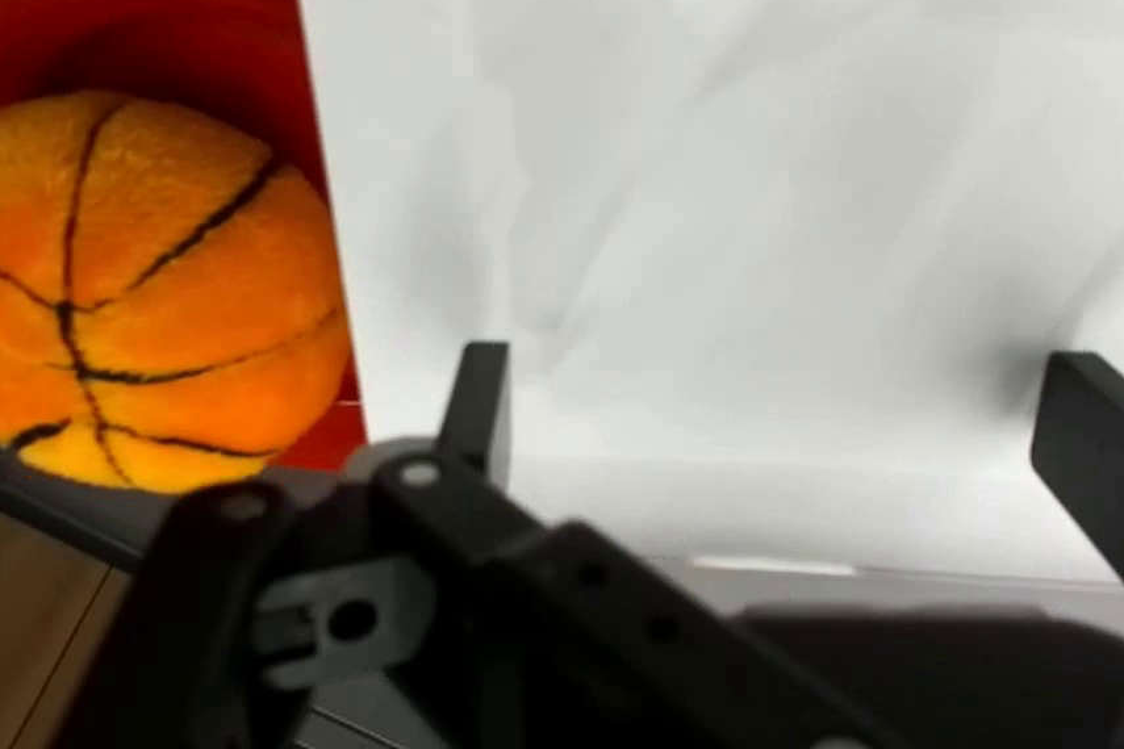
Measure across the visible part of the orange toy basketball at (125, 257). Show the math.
Actual size ≈ 12.9 cm
Opposite edges: (101, 92), (159, 490)
Size in the image = √((159 − 101)² + (490 − 92)²) = 402 px
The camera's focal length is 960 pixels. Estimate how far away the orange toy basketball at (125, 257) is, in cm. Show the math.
Depth = focal length × actual size / size in the image = 960 × 12.9 / 402 = 30.8 cm
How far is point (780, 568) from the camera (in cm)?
18.3
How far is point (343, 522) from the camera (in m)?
0.111
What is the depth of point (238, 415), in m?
0.309
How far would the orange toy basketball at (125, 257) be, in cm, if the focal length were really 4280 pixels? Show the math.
Depth = focal length × actual size / size in the image = 4280 × 12.9 / 402 = 137.3 cm
